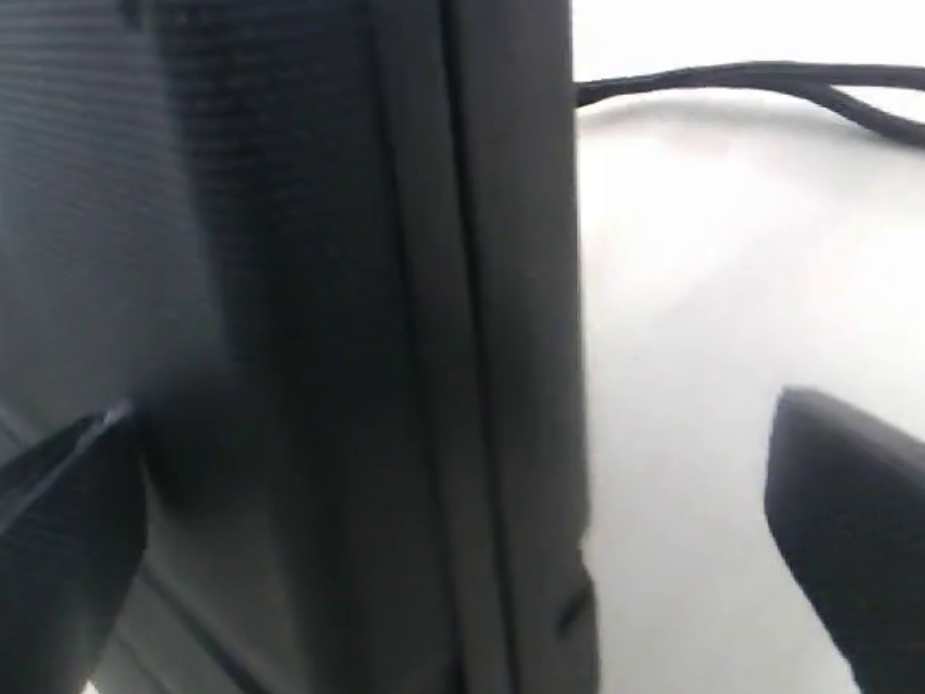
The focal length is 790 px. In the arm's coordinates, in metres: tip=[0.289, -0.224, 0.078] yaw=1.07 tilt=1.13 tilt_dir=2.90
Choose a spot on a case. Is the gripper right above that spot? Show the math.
Case: pixel (257, 255)
Where the gripper would land: (455, 493)
Offset right in the image ≈ 0.005 m (measured parallel to the ground, though from here the point appears left of the landing spot)
Offset up in the image ≈ 0.004 m
Image right, in the arm's axes = (cos(yaw), sin(yaw)) = (cos(1.07), sin(1.07)) = (0.480, 0.877)
Image up, in the arm's axes = (-sin(yaw), cos(yaw)) = (-0.877, 0.480)
Move = offset right * image right + offset up * image up = 0.005 * (0.480, 0.877) + 0.004 * (-0.877, 0.480) = (-0.001, 0.006) m
Goal = tip + move = (0.289, -0.224) + (-0.001, 0.006) = (0.288, -0.218) m
Length of the move = sqrt((-0.001)^2 + 0.006^2) = 0.006 m
Lined up (within 0.02 m)? 0.006 < 0.02, so yes
